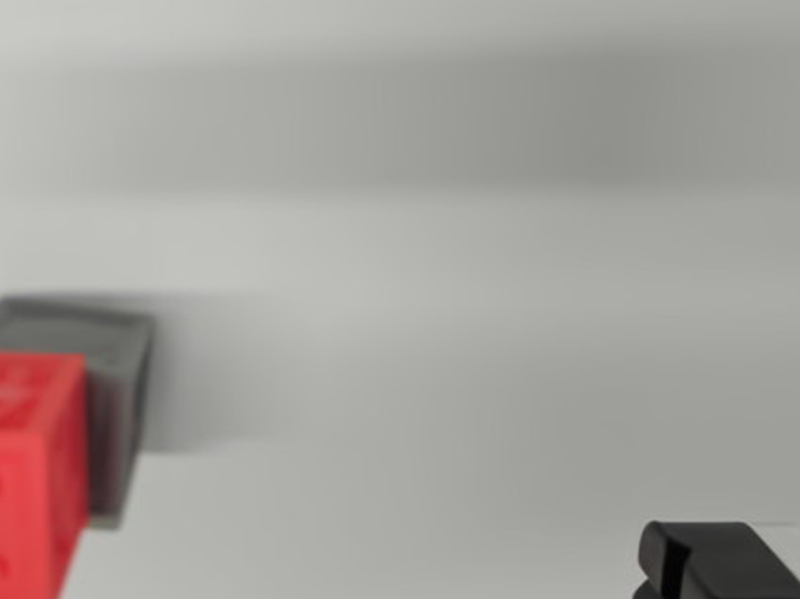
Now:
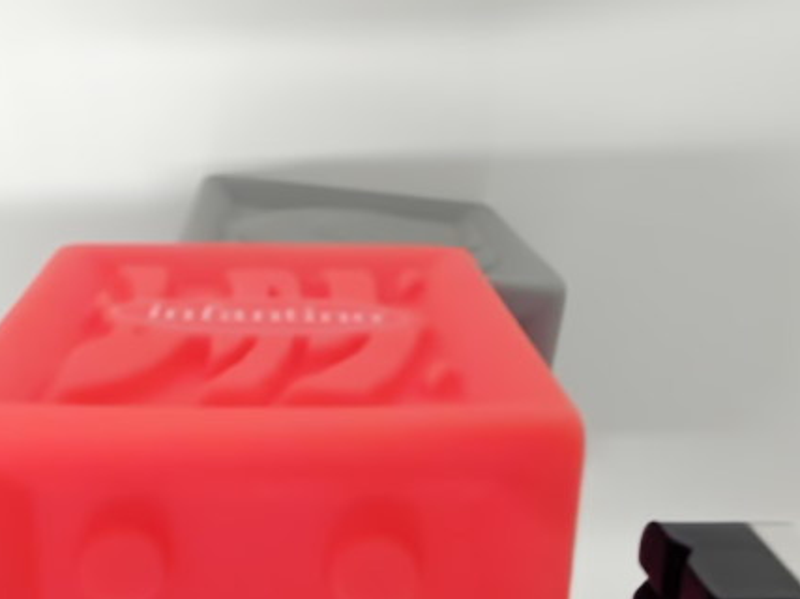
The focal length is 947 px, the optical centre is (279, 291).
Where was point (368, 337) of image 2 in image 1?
[2, 402]
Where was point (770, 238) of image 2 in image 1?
[303, 336]
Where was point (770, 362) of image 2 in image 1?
[311, 401]
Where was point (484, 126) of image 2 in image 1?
[148, 276]
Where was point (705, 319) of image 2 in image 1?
[274, 378]
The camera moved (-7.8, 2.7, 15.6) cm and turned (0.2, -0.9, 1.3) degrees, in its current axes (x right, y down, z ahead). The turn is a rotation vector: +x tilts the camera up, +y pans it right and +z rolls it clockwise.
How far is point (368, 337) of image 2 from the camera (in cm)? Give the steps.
Match in image 1: (2, 402)
Lens distortion: small
Corrected for the turn = (2, 402) rotated by (-0.2, 0.9, -1.3) degrees = (21, 411)
Parallax in x = 21 − 368 = -347 px
Pixels from centre = 21 − 279 = -258 px
Depth = (focal length × move right − pixels from centre × move ahead) ÷ parallax = (947 × (-7.8) − (-258) × 15.6) ÷ (-347) = (-7386.6 − (-4024.8)) ÷ (-347) = -3361.8 ÷ (-347) = 9.7 cm
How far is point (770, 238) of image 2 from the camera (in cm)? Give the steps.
Match in image 1: (303, 336)
Lens distortion: small
Corrected for the turn = (303, 336) rotated by (-0.2, 0.9, -1.3) degrees = (319, 339)
Parallax in x = 319 − 770 = -451 px
Pixels from centre = 319 − 279 = 40 px
Depth = (focal length × move right − pixels from centre × move ahead) ÷ parallax = (947 × (-7.8) − 40 × 15.6) ÷ (-451) = (-7386.6 − 624) ÷ (-451) = -8010.6 ÷ (-451) = 17.8 cm
